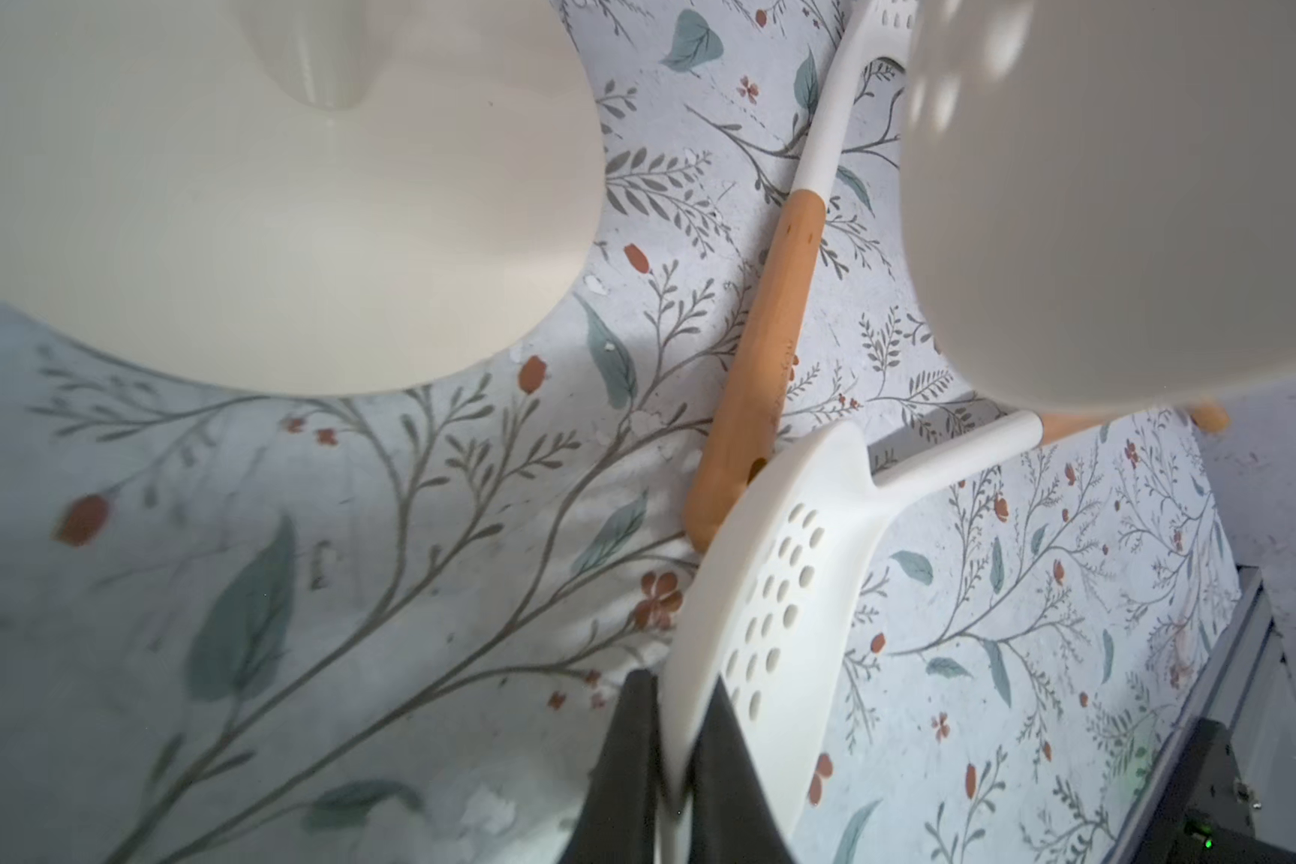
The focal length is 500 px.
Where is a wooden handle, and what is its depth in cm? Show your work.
Location: (753, 399)
Edges: (732, 363), (788, 382)
Apparent size = sqrt((788 - 732)**2 + (382 - 363)**2) = 59 px
Real size ~ 1.8 cm
Distance = focal length * real size / apparent size = 500 * 1.8 / 59 = 15.3 cm
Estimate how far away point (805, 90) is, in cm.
21.0
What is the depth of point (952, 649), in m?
0.199
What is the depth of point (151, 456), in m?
0.092
